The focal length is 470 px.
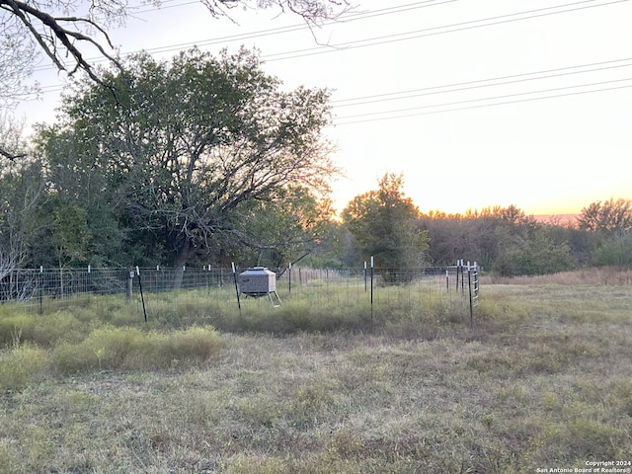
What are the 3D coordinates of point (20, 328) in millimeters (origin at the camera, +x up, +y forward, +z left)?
(-1696, 8758, 5492)

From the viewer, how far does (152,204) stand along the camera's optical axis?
18859 millimetres

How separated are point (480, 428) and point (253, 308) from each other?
7.40 m

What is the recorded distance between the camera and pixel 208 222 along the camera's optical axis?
19.7 metres

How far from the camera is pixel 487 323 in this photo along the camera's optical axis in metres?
9.54

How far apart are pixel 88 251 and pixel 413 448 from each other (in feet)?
48.9

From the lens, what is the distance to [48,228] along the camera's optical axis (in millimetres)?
15133

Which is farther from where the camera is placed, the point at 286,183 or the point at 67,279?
the point at 286,183

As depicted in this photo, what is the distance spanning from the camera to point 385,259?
2259 centimetres

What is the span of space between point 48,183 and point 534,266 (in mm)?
31635

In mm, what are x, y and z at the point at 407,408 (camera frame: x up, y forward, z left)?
(-1774, 4883, -946)

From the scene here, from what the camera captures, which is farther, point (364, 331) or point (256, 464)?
point (364, 331)

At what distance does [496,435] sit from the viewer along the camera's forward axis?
160 inches

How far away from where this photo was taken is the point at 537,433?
4.05 meters

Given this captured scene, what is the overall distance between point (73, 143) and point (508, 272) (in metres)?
30.4

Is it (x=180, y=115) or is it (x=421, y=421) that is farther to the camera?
(x=180, y=115)

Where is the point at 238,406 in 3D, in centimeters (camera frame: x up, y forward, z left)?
(-180, 501, 82)

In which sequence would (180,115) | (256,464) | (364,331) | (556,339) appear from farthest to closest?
(180,115) → (364,331) → (556,339) → (256,464)

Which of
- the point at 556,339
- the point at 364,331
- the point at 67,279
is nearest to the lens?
the point at 556,339

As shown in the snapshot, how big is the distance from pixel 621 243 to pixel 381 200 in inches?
822

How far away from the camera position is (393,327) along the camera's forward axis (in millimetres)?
9375

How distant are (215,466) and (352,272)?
13.9 m

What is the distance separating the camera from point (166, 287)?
12891 mm
